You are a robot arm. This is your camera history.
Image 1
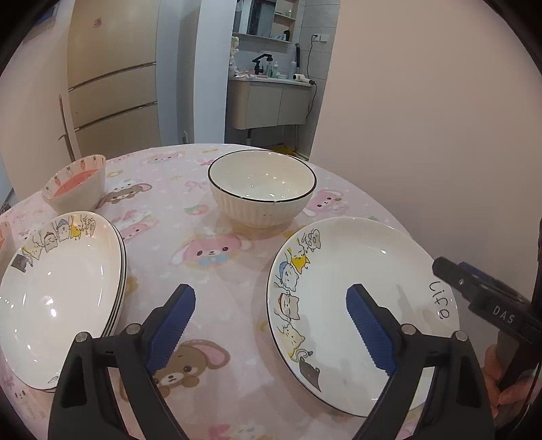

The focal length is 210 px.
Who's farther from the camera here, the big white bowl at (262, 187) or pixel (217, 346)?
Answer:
big white bowl at (262, 187)
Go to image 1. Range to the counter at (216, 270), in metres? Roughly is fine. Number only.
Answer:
0.19
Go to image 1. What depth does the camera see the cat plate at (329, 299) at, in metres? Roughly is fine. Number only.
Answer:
0.17
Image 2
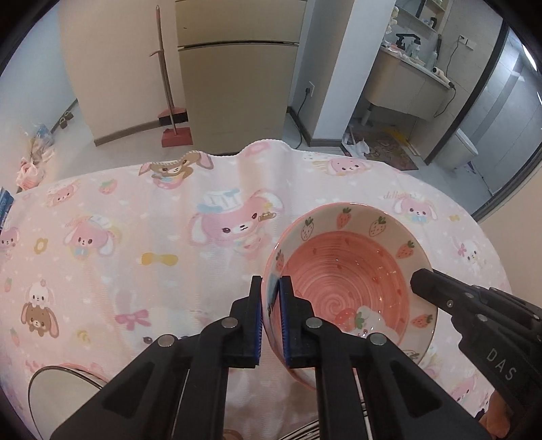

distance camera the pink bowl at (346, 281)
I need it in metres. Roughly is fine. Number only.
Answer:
0.16
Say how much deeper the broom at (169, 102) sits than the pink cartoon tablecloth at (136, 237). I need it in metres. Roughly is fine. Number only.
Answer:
0.79
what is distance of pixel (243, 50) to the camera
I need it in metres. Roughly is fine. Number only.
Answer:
0.63
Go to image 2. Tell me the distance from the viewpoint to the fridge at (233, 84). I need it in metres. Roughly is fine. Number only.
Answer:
0.78
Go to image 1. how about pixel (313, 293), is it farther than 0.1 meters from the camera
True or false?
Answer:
true
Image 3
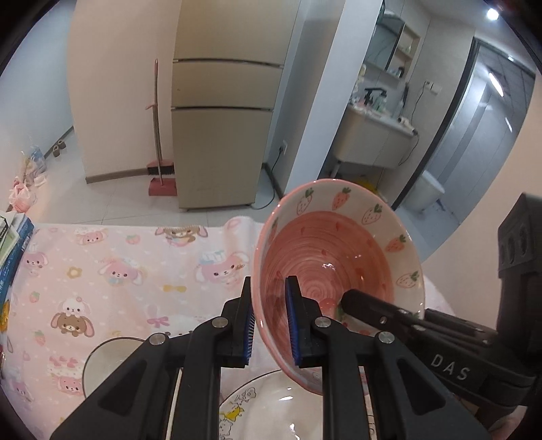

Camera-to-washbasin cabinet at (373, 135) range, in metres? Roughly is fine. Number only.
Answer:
1.29
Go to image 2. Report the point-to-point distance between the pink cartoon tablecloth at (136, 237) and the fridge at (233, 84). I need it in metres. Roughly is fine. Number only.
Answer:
0.91
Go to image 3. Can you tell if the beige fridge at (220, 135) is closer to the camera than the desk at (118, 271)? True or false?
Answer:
false
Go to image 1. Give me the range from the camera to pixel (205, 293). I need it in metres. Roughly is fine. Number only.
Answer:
0.17
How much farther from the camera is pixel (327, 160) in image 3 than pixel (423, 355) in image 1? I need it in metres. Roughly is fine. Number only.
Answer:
1.89
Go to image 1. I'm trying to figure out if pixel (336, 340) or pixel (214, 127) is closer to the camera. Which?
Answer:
pixel (336, 340)
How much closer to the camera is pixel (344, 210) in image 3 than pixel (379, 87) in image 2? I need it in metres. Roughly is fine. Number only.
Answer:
0.82
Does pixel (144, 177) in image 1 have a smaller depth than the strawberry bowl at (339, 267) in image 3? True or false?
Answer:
false
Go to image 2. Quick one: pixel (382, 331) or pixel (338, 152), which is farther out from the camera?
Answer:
pixel (338, 152)
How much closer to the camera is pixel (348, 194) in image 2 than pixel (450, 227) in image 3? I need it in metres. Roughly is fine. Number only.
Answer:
1.93
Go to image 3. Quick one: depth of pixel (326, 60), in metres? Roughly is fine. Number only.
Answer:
0.83
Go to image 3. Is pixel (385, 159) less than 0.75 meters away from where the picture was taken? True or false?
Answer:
false
